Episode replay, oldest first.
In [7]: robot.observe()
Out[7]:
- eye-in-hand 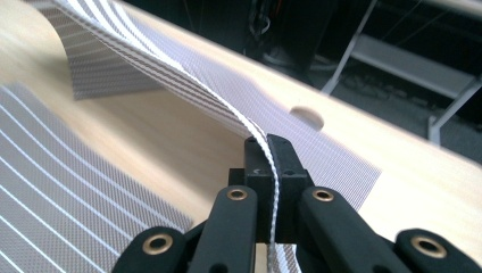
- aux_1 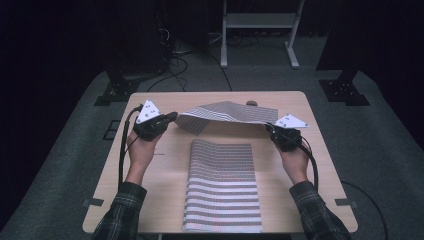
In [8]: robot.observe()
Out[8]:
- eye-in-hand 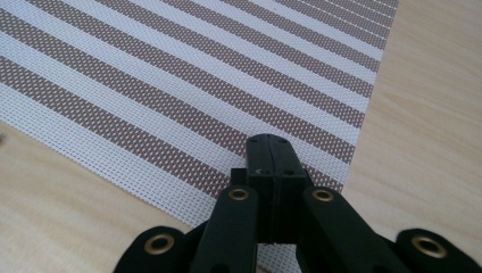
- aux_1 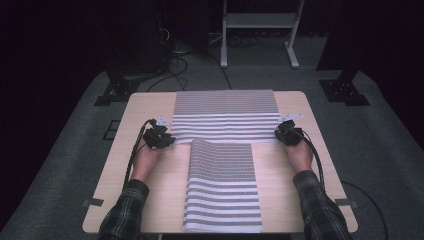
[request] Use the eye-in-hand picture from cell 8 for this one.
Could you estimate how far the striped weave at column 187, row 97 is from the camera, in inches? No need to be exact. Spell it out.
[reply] five inches
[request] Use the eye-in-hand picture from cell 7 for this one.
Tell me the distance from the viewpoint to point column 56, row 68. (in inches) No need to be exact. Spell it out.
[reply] thirteen inches
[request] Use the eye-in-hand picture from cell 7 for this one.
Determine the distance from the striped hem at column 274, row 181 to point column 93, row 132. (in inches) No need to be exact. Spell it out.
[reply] nine inches
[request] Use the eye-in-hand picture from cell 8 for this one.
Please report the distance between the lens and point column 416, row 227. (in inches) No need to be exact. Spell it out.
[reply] four inches
